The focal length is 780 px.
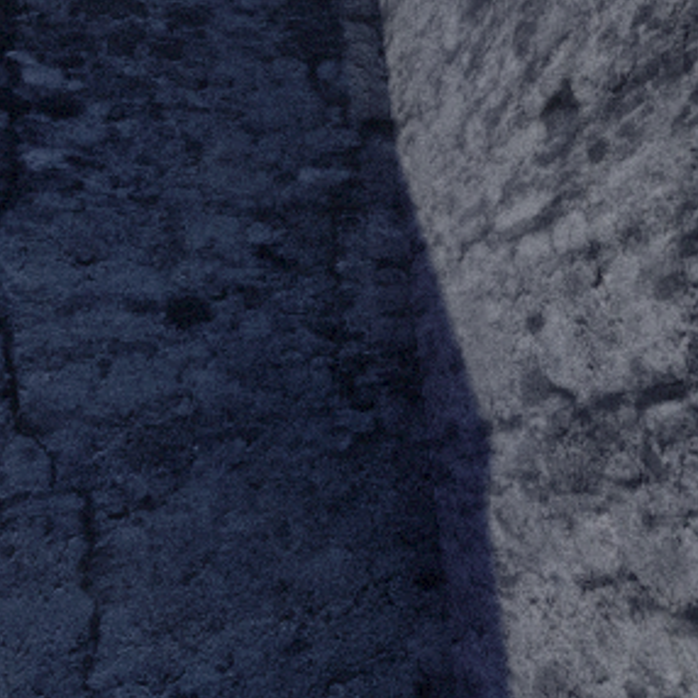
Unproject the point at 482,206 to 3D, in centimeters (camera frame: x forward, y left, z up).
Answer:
(318, -56, 60)

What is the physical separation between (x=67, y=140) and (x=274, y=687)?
2527 millimetres

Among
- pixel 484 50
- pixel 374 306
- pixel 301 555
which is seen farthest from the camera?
pixel 374 306

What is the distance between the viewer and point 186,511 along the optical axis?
3.46m

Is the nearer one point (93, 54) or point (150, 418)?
point (150, 418)

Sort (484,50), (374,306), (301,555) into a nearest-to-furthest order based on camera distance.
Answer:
(484,50) → (301,555) → (374,306)

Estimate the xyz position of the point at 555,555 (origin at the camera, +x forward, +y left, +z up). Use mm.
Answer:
(2772, -735, -711)

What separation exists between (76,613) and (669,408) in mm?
2386

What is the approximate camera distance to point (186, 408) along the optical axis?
3546 mm

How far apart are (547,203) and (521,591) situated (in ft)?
4.80

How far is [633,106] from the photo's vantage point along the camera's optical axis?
7.27 ft

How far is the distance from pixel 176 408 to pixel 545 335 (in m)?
1.66

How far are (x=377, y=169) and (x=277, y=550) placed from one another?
192cm

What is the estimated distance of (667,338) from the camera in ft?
7.02

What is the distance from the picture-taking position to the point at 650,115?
215cm

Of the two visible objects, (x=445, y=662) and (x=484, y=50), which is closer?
(x=484, y=50)

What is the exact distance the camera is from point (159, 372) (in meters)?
3.55

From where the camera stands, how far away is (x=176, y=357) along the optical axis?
3.58 metres

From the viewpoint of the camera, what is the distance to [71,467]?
3.38m

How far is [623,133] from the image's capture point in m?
2.27

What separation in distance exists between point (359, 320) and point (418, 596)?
1.29 metres

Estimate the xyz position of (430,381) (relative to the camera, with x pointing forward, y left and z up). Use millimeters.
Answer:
(3760, -407, -144)

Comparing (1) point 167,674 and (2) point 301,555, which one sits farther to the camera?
(2) point 301,555
